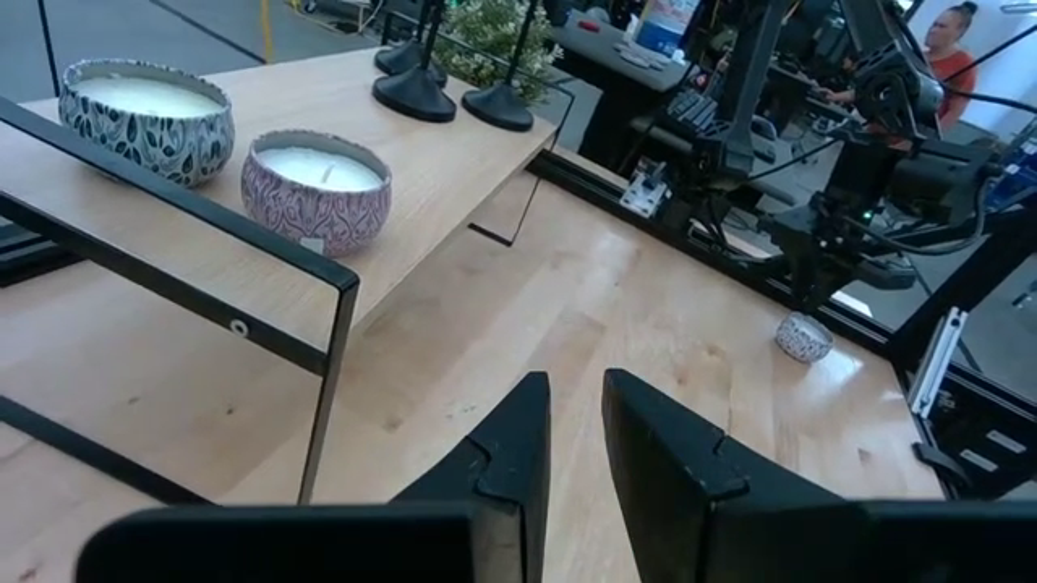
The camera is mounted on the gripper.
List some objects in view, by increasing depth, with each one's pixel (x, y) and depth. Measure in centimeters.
1. purple patterned candle bowl: [329, 195]; 20.6 cm
2. teal patterned candle bowl: [174, 123]; 20.8 cm
3. wooden shelf: [443, 174]; 34.3 cm
4. black candlestick holder: [415, 93]; 40.6 cm
5. black candlestick holder: [499, 106]; 46.2 cm
6. black candlestick holder: [407, 55]; 46.6 cm

